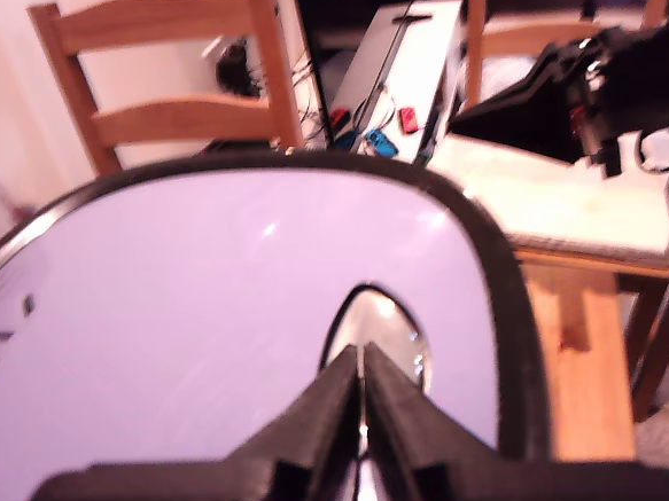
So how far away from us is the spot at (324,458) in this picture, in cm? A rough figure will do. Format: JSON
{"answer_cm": 8}
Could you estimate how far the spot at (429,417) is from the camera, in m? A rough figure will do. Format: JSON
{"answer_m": 0.09}
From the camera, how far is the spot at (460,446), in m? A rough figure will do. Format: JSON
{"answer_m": 0.08}
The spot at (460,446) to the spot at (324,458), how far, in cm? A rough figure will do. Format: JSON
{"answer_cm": 2}
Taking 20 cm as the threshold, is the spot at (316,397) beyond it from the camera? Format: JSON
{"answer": false}
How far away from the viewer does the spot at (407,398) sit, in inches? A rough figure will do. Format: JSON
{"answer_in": 4}
